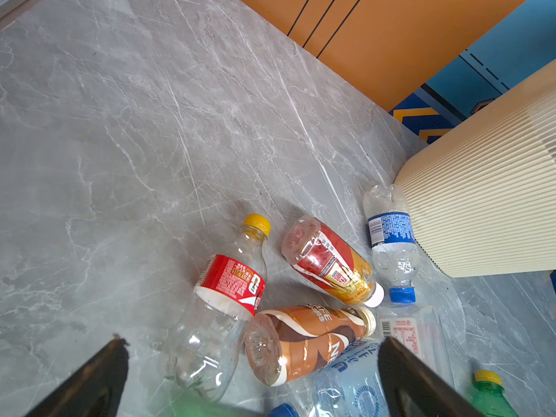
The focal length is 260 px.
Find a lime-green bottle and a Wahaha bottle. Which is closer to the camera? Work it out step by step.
Lime-green bottle: pixel (489, 402), depth ≈ 35.9 cm
Wahaha bottle: pixel (205, 339), depth ≈ 20.1 cm
Compare the depths: 20.1 < 35.9
Closer to the camera: Wahaha bottle
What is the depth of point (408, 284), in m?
0.358
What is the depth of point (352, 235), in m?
0.394
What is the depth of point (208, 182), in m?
0.319
